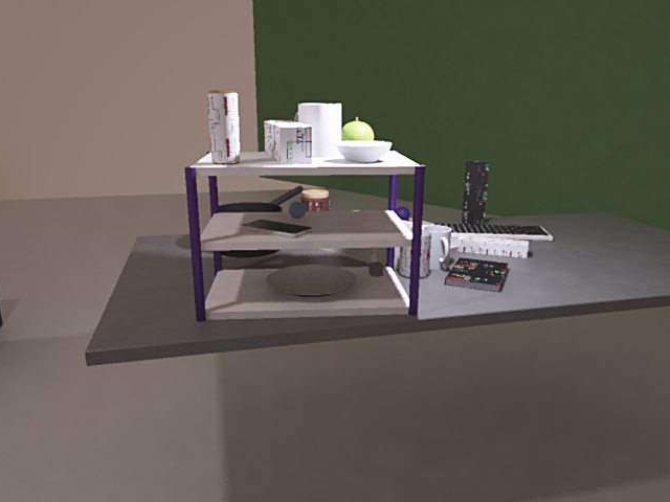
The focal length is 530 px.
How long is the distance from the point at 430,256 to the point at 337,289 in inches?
12.59

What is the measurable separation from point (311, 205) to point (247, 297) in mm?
537

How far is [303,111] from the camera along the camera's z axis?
1.11m

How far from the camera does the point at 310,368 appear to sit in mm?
2128

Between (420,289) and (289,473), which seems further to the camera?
(289,473)

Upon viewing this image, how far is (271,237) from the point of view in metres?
1.05

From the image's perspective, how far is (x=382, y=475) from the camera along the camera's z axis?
1.53 m

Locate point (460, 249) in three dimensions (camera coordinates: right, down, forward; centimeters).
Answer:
(35.5, -0.5, 151.4)

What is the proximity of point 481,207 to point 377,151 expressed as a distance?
872 millimetres

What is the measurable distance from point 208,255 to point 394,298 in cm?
59.4

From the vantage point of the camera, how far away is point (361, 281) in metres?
1.23

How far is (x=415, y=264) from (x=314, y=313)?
223 millimetres

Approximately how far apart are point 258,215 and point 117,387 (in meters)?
1.14

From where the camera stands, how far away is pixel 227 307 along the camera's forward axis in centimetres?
107.5

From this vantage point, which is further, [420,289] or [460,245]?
[460,245]

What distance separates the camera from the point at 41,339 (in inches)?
93.54

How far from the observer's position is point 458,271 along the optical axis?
129.9 centimetres

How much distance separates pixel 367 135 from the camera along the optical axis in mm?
1162

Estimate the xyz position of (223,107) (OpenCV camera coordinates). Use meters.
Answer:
(-0.203, -0.262, 0.973)

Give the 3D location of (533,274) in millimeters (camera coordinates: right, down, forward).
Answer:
(494, 59, 1329)
